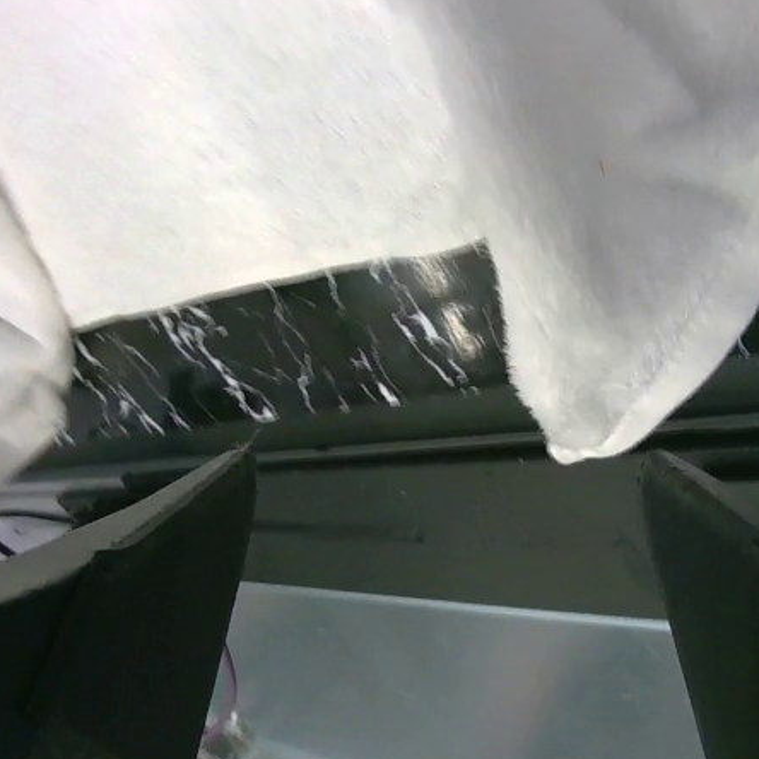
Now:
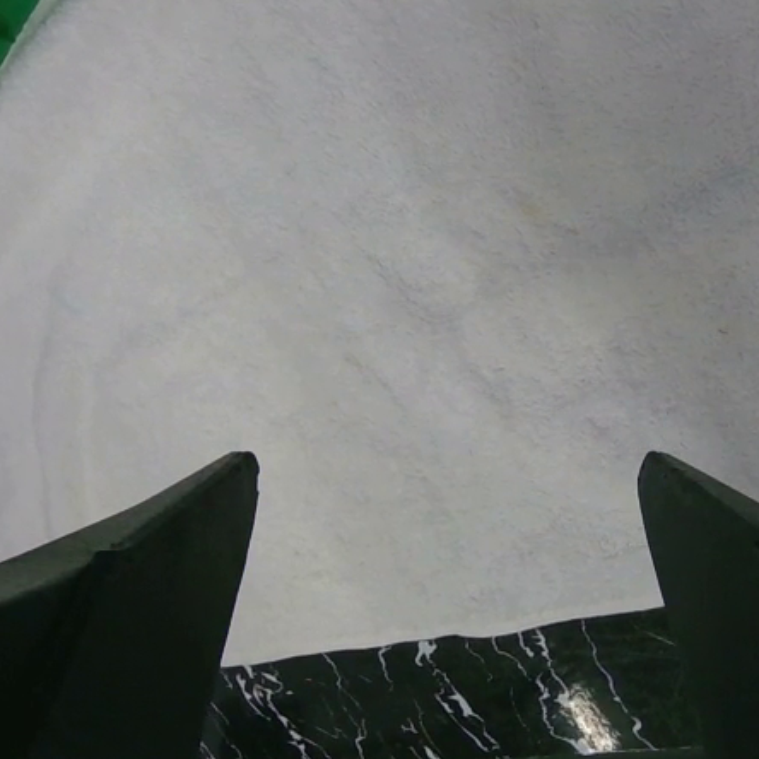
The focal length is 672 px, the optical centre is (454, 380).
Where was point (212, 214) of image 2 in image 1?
out of view
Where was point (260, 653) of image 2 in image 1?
[183, 281]
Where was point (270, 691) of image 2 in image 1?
[199, 329]
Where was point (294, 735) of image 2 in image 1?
[230, 381]
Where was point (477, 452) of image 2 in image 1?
out of view
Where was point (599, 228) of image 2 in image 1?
out of view
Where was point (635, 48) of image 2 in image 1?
out of view
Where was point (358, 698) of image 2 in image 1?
[300, 329]
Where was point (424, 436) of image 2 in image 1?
out of view
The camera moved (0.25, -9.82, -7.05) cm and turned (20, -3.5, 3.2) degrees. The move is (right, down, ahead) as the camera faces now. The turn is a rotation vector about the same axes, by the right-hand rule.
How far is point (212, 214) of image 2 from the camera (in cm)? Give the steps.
Same point in image 1: out of view, so can't triangulate
Estimated depth: about 32.3 cm
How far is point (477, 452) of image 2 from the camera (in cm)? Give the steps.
Same point in image 1: out of view, so can't triangulate
Estimated depth: about 30.4 cm
